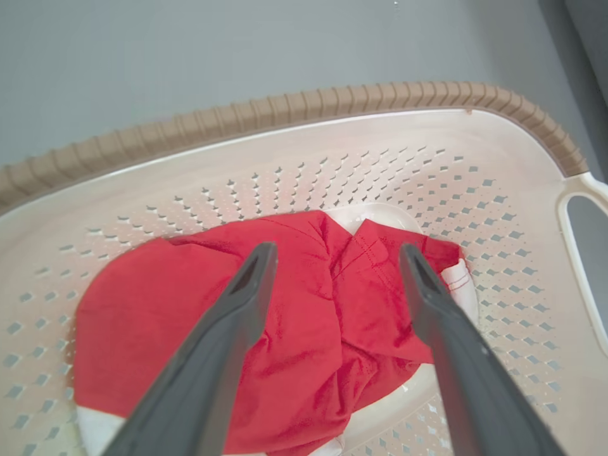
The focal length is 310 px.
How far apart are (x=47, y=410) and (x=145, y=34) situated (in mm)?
291

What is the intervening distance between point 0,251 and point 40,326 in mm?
50

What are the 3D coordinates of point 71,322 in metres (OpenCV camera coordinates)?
(-0.127, 0.052, 0.175)

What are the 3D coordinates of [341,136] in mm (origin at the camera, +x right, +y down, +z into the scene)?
(21, -51, 171)

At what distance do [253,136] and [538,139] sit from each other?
0.158 meters

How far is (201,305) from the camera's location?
0.200m

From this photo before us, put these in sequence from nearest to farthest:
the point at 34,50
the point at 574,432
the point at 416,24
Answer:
1. the point at 574,432
2. the point at 34,50
3. the point at 416,24

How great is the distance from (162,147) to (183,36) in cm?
21.4

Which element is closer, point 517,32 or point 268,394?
point 268,394

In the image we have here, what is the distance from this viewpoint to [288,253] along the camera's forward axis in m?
0.233

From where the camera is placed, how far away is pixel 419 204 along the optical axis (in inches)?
10.30

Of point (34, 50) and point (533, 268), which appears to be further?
point (34, 50)

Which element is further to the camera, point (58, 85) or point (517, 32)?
point (517, 32)

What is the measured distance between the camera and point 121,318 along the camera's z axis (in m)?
0.186

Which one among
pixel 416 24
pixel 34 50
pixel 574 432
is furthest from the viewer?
pixel 416 24

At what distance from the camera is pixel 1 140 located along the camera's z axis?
0.253 metres

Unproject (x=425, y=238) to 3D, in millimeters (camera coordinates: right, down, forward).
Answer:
(108, 9, 262)

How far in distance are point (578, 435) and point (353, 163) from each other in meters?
0.209

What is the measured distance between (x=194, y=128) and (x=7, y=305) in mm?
107

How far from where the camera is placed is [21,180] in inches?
4.41

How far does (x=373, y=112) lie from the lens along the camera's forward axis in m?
0.161

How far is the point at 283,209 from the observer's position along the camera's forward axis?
0.775ft

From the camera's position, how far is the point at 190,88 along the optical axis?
28.5cm
